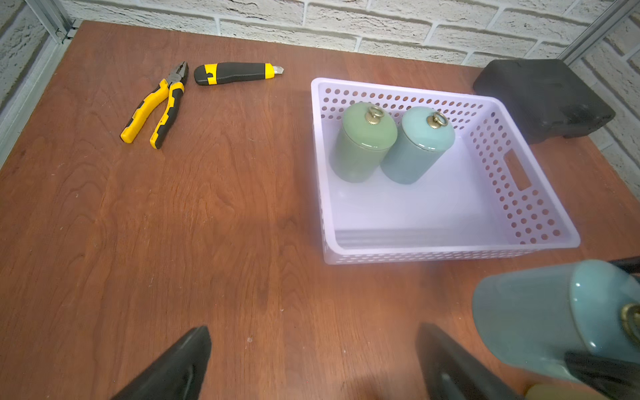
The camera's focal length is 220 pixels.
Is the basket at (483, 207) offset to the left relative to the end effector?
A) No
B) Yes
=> A)
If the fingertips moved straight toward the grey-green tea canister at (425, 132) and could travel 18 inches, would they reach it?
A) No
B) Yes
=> B)
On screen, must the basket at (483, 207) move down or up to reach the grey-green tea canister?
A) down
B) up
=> B)
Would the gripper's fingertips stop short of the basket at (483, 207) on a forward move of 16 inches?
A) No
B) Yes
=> A)
